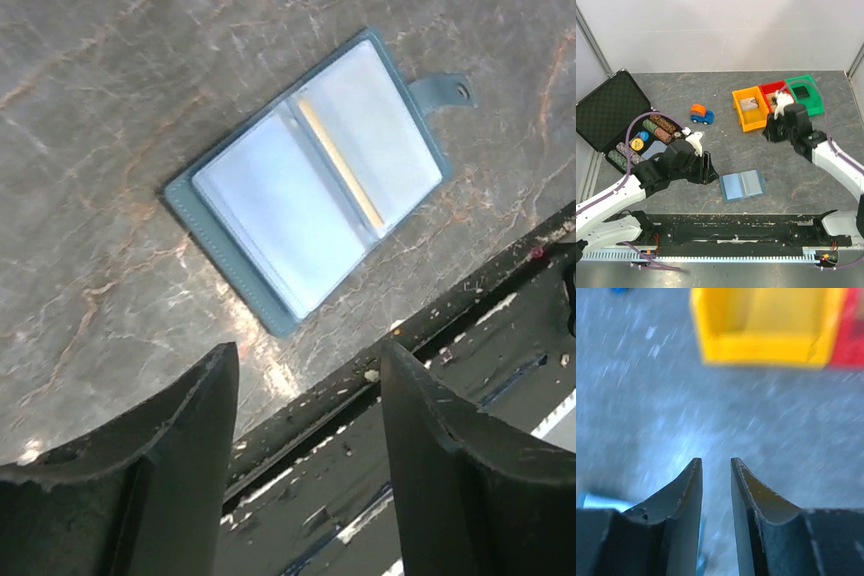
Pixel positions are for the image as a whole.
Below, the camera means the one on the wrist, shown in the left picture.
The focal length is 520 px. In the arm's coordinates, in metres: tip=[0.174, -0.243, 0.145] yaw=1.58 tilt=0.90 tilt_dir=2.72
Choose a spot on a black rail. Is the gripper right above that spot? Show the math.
Black rail: at (543, 289)
Going straight down, the gripper lands at: (187, 304)
Error right in the image: about 0.275 m
Error up in the image: about -0.003 m
Image right, in the arm's axes = (cos(yaw), sin(yaw)) = (cos(1.58), sin(1.58)) = (-0.009, 1.000)
Image up, in the arm's axes = (-sin(yaw), cos(yaw)) = (-1.000, -0.009)
Move = error right * image right + error up * image up = 0.275 * (-0.009, 1.000) + (-0.003) * (-1.000, -0.009) = (0.001, 0.275) m
New position = tip + move = (0.174, -0.243) + (0.001, 0.275) = (0.175, 0.032) m
Distance to move = sqrt(0.001^2 + 0.275^2) = 0.275 m
Lined up (within 0.02 m)? 0.275 >= 0.02, so no
